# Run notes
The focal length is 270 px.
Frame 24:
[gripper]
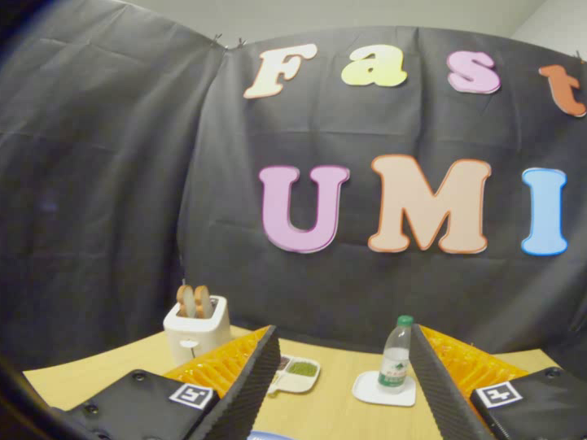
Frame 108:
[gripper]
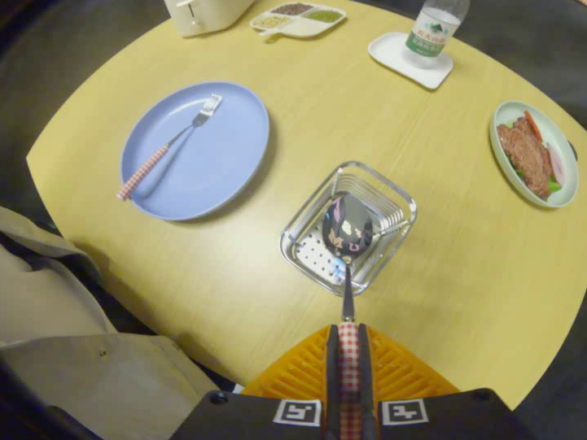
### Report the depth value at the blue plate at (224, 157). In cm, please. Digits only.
31.8

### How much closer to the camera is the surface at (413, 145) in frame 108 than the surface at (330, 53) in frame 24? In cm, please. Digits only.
57.4

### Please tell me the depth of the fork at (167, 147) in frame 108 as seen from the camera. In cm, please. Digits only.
31.9

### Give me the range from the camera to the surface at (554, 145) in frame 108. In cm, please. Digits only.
26.5

